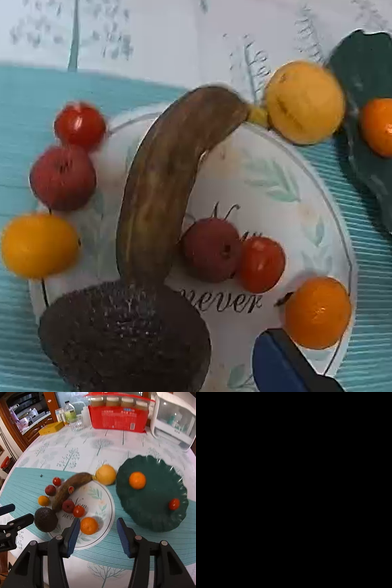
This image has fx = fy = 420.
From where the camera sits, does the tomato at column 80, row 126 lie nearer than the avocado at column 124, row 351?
No
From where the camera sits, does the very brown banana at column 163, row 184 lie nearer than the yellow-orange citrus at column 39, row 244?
No
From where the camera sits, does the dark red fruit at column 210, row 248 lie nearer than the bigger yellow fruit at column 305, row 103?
Yes
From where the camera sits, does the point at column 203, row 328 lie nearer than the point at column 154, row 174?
Yes
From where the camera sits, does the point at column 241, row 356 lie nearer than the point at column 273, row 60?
Yes
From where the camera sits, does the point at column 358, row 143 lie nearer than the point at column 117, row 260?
No
